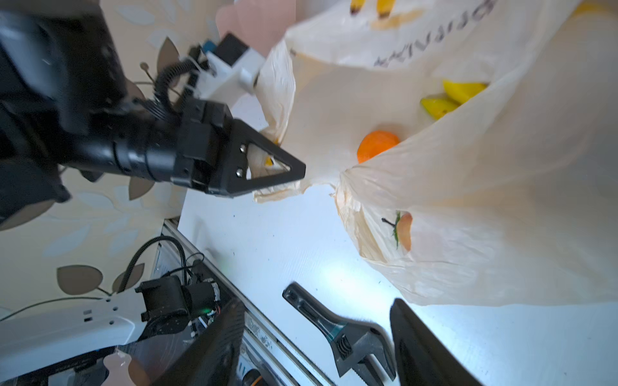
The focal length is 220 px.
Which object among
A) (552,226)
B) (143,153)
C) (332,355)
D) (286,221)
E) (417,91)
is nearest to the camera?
(143,153)

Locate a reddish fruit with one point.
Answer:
(404, 230)

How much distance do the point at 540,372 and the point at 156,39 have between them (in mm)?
919

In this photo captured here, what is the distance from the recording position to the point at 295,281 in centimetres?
36.9

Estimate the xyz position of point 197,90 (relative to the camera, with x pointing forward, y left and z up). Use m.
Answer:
(0.230, 0.122, 0.098)

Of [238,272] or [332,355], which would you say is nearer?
[332,355]

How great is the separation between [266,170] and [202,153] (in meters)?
0.067

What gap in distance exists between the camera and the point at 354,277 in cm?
31.5

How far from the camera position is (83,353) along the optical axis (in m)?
0.289

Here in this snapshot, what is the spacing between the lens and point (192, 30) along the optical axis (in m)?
0.642

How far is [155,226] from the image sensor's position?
0.693m

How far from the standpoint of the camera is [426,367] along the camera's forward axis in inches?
2.41

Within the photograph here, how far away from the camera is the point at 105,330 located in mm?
298

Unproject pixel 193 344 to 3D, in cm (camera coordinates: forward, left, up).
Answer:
(6.6, 3.6, -4.4)

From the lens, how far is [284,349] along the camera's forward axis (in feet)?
1.222

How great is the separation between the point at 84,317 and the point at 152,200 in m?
0.433

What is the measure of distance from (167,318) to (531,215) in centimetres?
52.2

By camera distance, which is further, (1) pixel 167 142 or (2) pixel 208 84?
(2) pixel 208 84
